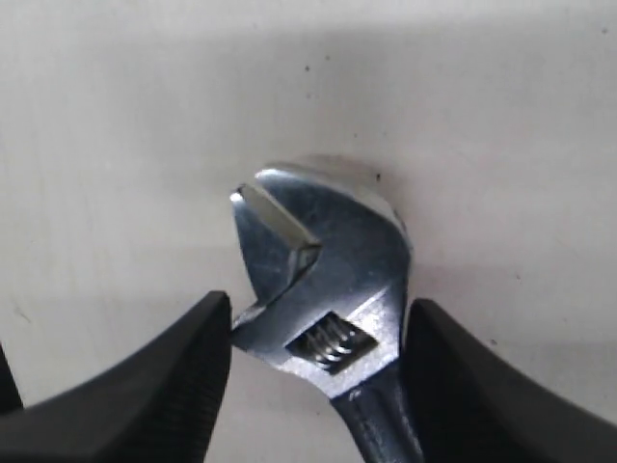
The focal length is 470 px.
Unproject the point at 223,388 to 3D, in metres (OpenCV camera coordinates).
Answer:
(-0.020, 0.041, 0.112)

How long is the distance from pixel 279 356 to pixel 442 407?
4.0 cm

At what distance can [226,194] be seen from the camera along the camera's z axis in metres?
0.132

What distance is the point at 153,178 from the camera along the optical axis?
0.436 feet

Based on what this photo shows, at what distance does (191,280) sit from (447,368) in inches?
3.20

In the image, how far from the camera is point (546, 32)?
106mm

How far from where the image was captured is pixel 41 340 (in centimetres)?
16.0

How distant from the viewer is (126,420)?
2.44 inches

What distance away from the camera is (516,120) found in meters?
0.113

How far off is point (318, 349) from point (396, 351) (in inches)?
0.72

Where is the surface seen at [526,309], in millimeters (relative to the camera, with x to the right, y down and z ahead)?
(60, 26, 130)

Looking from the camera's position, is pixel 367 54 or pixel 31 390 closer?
pixel 367 54

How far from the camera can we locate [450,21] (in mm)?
108

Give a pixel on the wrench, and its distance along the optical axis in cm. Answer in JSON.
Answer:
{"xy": [327, 260], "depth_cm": 10.7}

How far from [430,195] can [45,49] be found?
107 millimetres

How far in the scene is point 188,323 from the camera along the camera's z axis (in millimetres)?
97

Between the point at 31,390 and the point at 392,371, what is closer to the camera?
the point at 392,371
